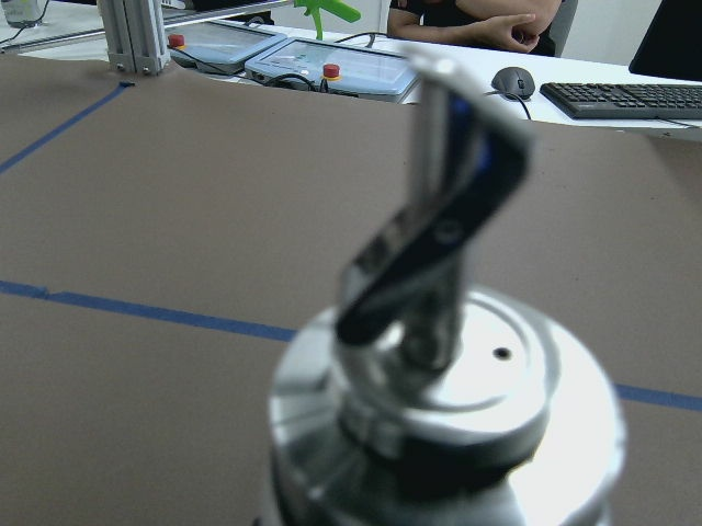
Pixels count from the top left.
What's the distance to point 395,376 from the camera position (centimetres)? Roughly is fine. Close to 14 cm.
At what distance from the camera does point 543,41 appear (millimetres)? 1445 mm, roughly.
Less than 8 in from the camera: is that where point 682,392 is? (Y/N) N
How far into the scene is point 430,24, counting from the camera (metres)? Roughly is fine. Roughly 1.42 m from the viewpoint.
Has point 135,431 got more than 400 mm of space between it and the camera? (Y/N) N
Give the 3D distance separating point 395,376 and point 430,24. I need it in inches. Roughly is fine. approx 58 in
